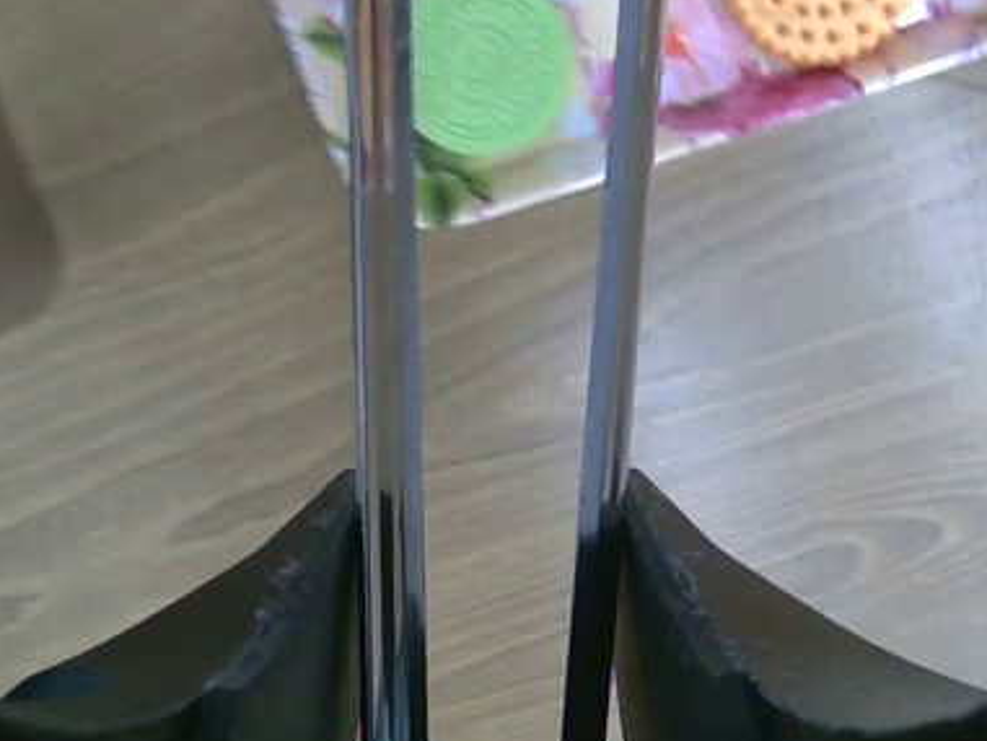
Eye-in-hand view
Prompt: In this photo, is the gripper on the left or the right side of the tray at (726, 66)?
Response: left

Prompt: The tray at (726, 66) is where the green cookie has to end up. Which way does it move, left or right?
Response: right

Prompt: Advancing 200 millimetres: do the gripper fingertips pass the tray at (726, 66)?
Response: Yes.

